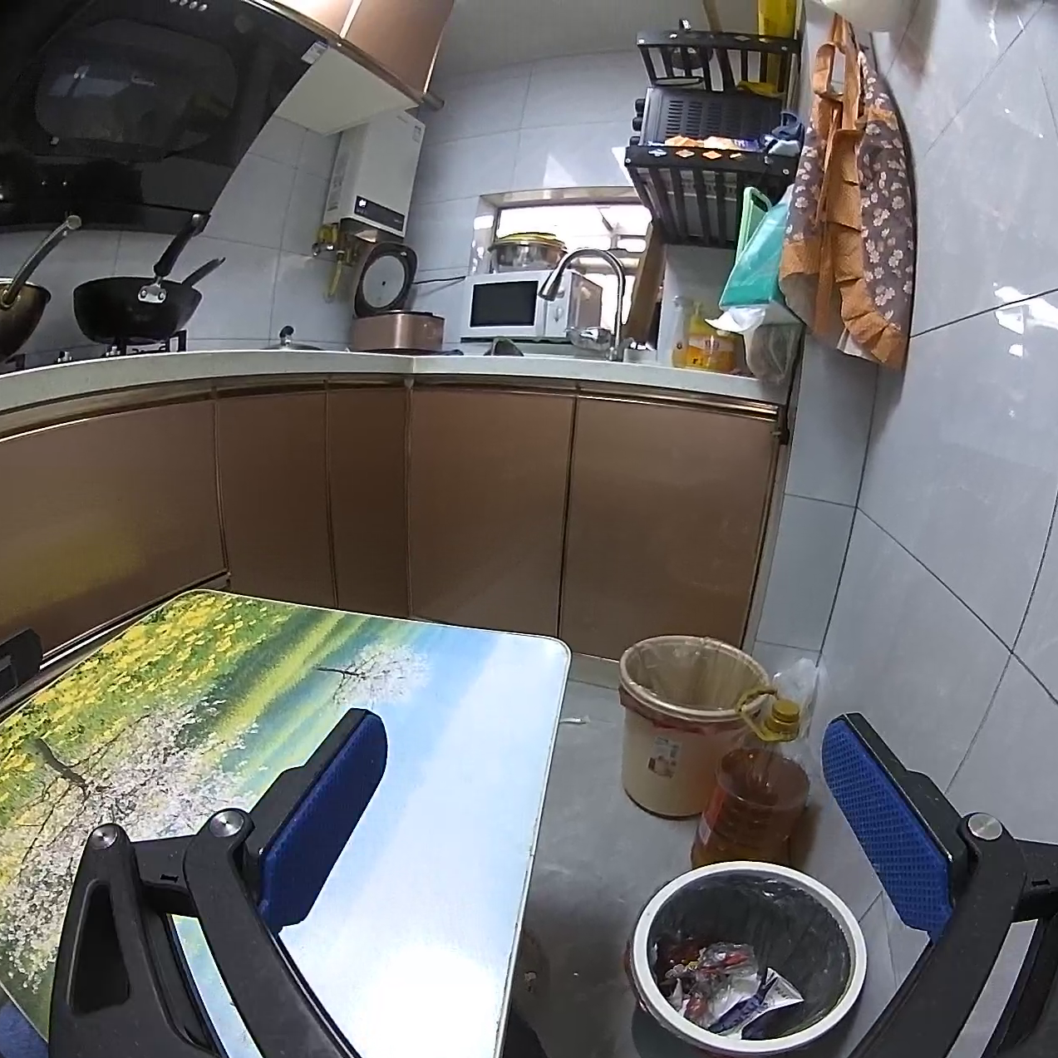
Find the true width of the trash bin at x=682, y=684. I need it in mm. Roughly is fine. 209 millimetres
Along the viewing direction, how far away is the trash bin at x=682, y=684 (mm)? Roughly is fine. 1020 millimetres
